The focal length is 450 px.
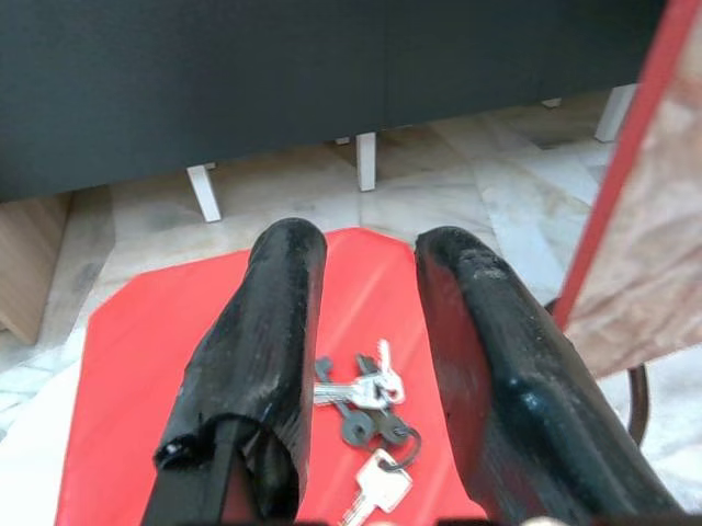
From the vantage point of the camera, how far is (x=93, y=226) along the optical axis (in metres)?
1.107

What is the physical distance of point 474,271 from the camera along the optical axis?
0.072m

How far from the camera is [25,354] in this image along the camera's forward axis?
33.38 inches

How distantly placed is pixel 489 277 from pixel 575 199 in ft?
3.836

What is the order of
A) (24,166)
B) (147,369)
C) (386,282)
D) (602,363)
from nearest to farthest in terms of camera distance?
(147,369) < (386,282) < (602,363) < (24,166)

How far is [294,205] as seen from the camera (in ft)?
3.709

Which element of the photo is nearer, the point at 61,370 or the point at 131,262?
the point at 61,370

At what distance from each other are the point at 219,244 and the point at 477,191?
2.166ft

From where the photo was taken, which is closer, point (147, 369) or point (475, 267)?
point (475, 267)

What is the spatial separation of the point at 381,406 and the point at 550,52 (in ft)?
3.097

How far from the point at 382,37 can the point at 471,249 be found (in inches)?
33.50

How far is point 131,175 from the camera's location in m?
0.868

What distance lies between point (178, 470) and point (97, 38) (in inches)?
32.75

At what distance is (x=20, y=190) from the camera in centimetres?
82.7

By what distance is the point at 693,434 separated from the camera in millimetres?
693

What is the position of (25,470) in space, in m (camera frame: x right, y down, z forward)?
(-0.513, 0.339, 0.698)

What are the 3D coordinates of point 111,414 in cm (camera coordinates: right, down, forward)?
(-15.3, 10.1, 28.1)

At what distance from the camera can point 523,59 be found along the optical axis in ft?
3.041

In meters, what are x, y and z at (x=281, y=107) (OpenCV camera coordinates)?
(-0.132, -0.293, 0.859)

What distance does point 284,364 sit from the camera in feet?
0.215

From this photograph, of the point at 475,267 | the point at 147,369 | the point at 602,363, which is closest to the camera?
the point at 475,267

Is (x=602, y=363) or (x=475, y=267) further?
(x=602, y=363)

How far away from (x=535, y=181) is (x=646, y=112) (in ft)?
3.098
